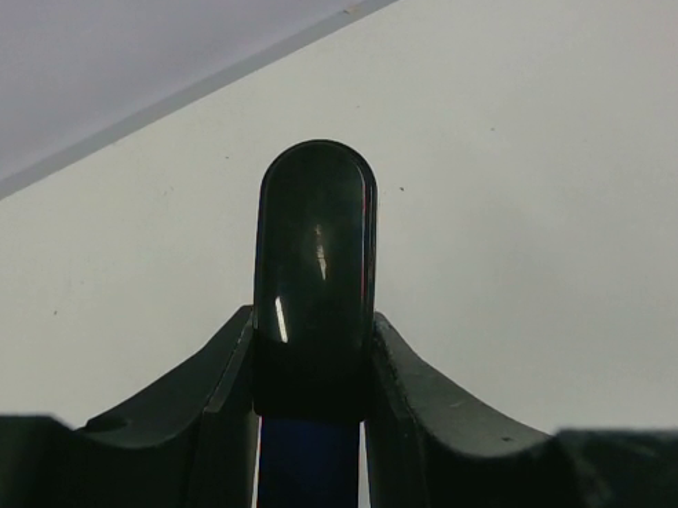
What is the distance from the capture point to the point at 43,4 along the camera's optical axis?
0.350m

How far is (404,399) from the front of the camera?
85mm

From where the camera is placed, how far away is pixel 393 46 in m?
0.424

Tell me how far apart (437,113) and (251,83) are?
15.0 centimetres

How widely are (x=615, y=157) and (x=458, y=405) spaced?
1.063 ft

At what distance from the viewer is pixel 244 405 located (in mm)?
92

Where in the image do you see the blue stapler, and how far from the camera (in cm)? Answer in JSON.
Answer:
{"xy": [307, 500], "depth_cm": 11.6}

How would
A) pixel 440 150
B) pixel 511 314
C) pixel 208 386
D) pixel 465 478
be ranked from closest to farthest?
1. pixel 465 478
2. pixel 208 386
3. pixel 511 314
4. pixel 440 150

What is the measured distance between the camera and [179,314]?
34.3cm

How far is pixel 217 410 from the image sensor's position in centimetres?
7.8

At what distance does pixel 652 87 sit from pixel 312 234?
0.350m

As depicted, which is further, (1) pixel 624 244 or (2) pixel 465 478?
(1) pixel 624 244

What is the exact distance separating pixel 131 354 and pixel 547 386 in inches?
9.75

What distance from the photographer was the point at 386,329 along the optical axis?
12.3 cm

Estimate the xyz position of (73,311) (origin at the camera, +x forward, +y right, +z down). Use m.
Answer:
(0.355, -0.181, 0.039)

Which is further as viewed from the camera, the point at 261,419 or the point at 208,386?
the point at 261,419

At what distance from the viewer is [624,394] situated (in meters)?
0.288

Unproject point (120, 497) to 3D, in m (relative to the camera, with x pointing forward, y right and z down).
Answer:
(0.044, -0.019, 0.021)
